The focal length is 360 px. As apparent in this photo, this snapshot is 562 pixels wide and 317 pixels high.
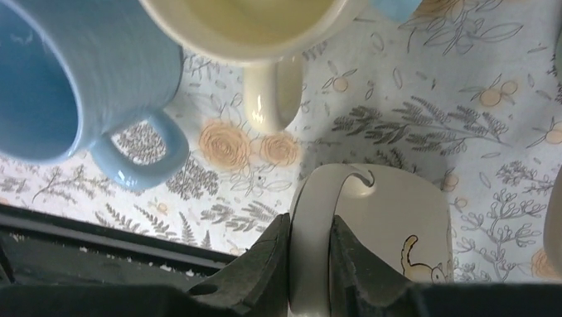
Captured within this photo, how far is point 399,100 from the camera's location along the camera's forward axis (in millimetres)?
218

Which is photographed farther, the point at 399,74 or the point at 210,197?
the point at 210,197

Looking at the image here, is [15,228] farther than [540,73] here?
Yes

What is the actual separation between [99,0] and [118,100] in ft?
0.16

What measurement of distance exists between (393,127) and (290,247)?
0.445 feet

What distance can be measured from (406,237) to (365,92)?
9.6 centimetres

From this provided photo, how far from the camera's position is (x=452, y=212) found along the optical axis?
245mm

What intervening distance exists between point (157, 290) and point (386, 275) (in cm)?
5.9

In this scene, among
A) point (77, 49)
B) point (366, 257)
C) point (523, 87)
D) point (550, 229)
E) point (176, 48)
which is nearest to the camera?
point (366, 257)

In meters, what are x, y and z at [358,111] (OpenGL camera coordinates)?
(0.050, 0.030, -0.229)

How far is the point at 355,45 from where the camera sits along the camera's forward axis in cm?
21.1

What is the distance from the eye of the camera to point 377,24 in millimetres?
202

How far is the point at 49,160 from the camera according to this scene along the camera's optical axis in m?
0.20

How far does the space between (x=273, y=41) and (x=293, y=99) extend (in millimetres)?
35

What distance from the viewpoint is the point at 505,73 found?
0.639 feet

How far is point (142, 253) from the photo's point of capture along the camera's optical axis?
0.36m

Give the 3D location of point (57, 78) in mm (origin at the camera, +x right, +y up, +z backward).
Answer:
(-151, 54, -258)

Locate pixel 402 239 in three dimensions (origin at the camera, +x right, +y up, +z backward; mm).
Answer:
(59, -39, -168)

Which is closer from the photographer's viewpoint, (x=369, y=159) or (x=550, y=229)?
(x=550, y=229)

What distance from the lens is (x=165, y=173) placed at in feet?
0.73

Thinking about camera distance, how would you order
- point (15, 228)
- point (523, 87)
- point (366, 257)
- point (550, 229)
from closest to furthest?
1. point (366, 257)
2. point (550, 229)
3. point (523, 87)
4. point (15, 228)

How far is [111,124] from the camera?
0.659 feet

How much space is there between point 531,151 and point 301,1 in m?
0.17
